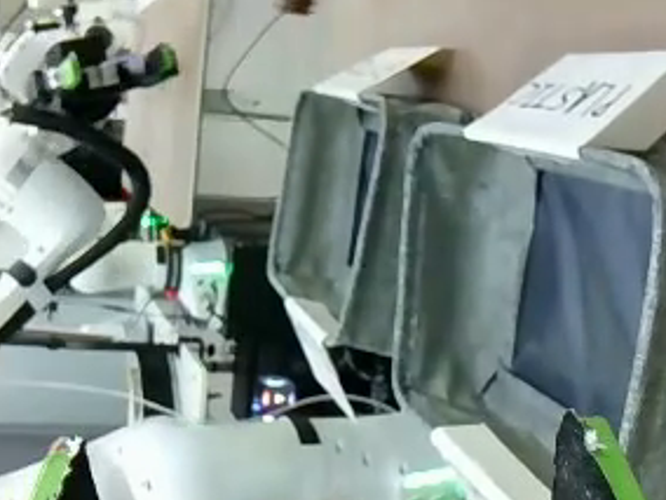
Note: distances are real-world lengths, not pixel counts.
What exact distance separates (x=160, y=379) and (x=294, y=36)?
3.639 ft

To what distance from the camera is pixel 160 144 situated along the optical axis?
227.7 cm

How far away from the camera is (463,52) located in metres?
0.77

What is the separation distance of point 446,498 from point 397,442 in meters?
0.09

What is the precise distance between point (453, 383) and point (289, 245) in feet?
1.15

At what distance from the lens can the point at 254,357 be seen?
88.51 inches

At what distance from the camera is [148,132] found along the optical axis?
7.920 ft

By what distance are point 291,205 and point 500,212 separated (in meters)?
0.36

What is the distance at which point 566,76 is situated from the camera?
0.53m

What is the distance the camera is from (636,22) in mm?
542

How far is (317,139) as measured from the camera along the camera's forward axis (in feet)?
3.13

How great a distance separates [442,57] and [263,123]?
1.83 metres

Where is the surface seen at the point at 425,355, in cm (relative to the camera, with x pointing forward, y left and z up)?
(68.0, -7.5, -8.4)

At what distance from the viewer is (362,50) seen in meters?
0.99

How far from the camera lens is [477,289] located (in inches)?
26.66

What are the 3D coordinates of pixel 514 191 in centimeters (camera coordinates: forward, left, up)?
(65.0, -14.1, 4.5)

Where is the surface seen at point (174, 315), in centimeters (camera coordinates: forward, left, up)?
(219.1, 41.0, -17.1)

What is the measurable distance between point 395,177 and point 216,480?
1.225ft
